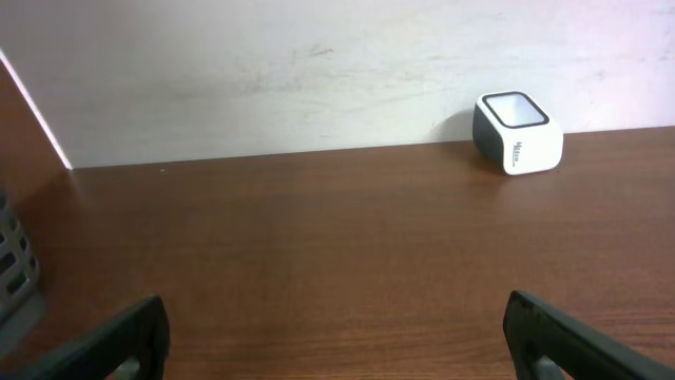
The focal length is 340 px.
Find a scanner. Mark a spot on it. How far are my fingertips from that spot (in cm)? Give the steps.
Where the fingertips would meet: at (335, 312), depth: about 9.5 cm
Scanner: at (517, 131), depth: about 47.4 cm
Forward = object depth - fingertip depth = 47.4 - 9.5 = 37.9 cm
Right of the fingertips: about 24.9 cm
Down from the fingertips: about -11.6 cm
Distance = sqrt(forward^2 + right^2 + down^2) = sqrt(37.9^2 + 24.9^2 + (-11.6)^2) = 46.8 cm
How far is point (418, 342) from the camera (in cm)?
27.8
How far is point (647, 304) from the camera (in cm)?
28.9
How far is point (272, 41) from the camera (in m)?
0.558
